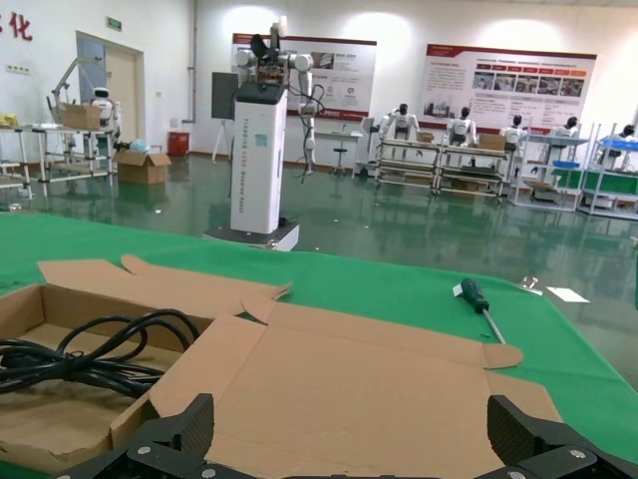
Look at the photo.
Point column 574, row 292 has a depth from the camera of 289.7 centimeters.
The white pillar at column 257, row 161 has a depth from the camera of 249.8 centimeters.
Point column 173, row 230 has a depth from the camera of 346.5 centimeters.
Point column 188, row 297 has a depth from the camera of 53.7 centimeters.
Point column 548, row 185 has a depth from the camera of 559.1 centimeters.
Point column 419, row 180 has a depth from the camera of 618.9 centimeters.
